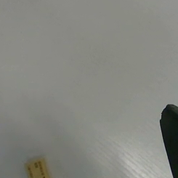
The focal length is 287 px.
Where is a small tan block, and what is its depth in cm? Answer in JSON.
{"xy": [38, 173], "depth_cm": 31.9}
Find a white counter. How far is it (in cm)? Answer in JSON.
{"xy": [133, 1], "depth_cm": 39.8}
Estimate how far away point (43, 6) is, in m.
0.404
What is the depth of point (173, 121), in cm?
13.0
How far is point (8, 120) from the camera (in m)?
0.351
